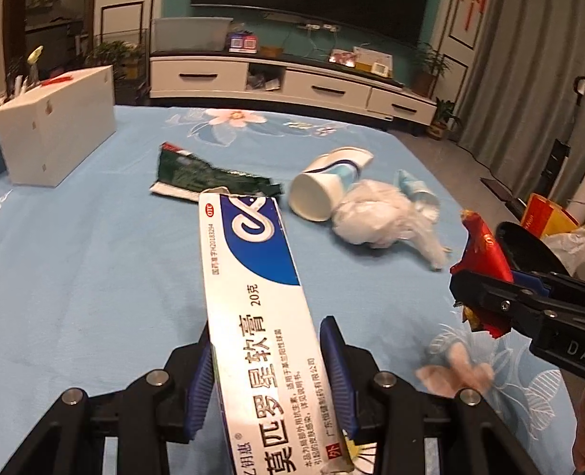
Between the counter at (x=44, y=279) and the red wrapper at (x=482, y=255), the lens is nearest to the red wrapper.
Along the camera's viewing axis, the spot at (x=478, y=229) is 14.3 cm out.
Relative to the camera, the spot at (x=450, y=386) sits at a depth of 19.0 cm.
